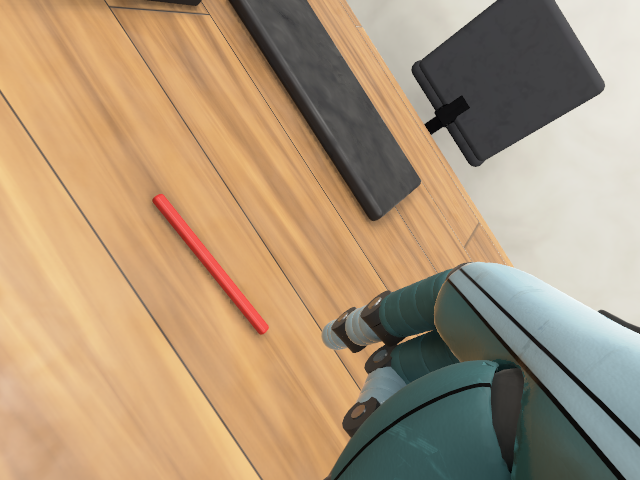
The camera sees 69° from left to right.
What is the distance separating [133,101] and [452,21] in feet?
8.423

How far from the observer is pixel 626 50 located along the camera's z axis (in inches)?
88.24

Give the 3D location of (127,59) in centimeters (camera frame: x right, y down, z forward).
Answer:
(-17.1, -16.0, 41.3)

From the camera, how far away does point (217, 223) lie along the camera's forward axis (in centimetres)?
40.4

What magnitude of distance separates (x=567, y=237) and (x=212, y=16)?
262.7cm

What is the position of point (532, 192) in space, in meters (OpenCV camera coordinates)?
(1.216, -0.272, 2.661)

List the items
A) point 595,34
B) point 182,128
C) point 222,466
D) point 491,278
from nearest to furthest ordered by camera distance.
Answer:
1. point 491,278
2. point 222,466
3. point 182,128
4. point 595,34

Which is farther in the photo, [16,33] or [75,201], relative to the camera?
[16,33]

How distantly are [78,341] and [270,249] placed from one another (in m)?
0.194

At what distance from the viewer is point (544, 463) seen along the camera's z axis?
6.1cm

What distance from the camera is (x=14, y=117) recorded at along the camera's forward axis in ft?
1.027

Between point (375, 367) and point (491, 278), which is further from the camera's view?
point (375, 367)

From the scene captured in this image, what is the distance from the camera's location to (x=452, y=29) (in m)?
2.564

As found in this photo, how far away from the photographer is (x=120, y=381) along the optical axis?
28.8cm

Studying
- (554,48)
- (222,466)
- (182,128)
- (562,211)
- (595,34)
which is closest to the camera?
(222,466)

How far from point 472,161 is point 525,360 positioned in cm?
193.9

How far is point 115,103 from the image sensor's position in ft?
1.250

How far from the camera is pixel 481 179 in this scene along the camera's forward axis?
2769 millimetres

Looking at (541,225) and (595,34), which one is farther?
(541,225)

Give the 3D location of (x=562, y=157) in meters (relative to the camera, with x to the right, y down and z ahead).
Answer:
(1.318, -0.449, 2.528)

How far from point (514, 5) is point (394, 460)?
1898mm

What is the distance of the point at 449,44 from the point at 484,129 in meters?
0.350

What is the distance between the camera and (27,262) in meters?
0.279
